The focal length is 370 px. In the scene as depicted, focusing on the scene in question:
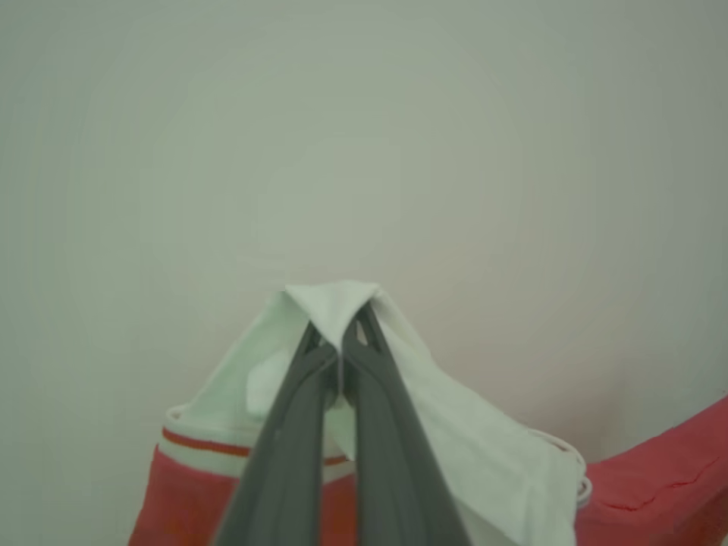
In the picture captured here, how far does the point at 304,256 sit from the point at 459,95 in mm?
174

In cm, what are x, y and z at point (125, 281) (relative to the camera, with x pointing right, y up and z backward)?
(-12.6, -0.4, -18.4)

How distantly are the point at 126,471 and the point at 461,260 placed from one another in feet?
0.921

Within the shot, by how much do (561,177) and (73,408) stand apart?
1.337 feet

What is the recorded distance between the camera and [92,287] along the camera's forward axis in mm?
177

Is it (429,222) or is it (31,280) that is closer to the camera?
(31,280)

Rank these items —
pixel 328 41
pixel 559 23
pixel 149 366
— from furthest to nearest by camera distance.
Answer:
pixel 559 23 > pixel 328 41 > pixel 149 366

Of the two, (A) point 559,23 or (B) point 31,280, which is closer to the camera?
(B) point 31,280

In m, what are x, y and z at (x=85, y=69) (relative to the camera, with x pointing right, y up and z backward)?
(-0.161, 0.119, -0.199)

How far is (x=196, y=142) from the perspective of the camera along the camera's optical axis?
21.6cm

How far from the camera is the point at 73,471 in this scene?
0.188 m

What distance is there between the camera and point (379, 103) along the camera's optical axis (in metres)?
0.255

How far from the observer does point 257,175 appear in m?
0.220

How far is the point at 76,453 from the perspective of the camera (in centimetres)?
18.7

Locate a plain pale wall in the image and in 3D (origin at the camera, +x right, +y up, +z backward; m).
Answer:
[151, 151], at (-0.126, 0.073, -0.209)

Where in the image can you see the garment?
(675, 486)

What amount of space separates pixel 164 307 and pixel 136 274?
0.074 feet

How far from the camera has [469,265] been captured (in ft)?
1.045

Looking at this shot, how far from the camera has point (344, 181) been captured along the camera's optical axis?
23.8 cm
